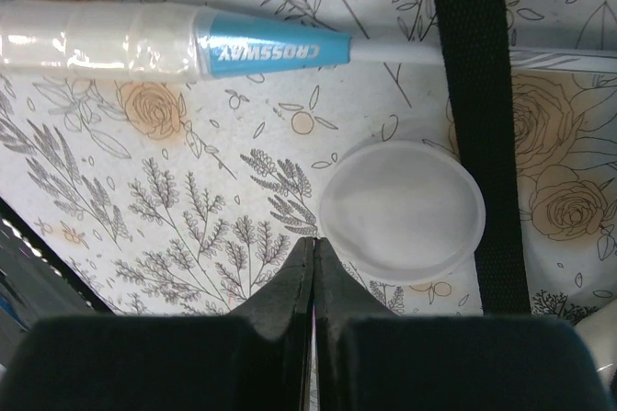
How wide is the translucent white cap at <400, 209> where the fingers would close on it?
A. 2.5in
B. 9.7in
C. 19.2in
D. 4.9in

A

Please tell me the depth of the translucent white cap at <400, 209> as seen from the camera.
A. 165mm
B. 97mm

A

